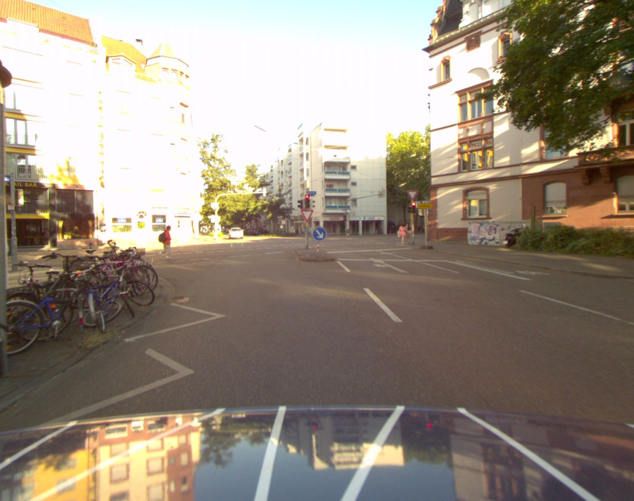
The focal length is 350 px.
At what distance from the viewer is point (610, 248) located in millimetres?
15489

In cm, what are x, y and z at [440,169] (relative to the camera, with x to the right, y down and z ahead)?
(1041, -696, 3083)

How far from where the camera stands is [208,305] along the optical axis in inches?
296

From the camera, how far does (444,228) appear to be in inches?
1222

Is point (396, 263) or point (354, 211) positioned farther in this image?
point (354, 211)

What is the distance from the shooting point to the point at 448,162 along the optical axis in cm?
3032

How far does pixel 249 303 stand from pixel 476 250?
18.1 meters

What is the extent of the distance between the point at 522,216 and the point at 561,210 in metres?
3.81

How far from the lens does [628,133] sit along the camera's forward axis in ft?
73.1

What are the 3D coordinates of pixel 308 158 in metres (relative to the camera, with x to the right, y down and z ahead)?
(-1.84, -16.80, 62.99)

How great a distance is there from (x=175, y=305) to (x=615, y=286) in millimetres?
11671

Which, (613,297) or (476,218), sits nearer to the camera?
(613,297)

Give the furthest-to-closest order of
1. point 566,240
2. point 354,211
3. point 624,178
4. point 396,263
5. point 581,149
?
1. point 354,211
2. point 624,178
3. point 581,149
4. point 566,240
5. point 396,263

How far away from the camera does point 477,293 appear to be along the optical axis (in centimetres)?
891

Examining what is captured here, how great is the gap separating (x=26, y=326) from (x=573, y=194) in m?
28.7

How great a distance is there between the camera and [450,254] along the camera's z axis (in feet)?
65.3

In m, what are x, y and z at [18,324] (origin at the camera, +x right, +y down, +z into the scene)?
(-3.70, 0.92, 4.01)

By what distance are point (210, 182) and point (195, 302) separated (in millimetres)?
62006

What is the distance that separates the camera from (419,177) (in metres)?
70.5

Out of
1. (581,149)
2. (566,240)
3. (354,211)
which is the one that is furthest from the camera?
(354,211)

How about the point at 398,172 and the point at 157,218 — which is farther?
the point at 398,172

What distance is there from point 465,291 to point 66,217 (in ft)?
103

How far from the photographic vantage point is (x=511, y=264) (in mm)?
14987
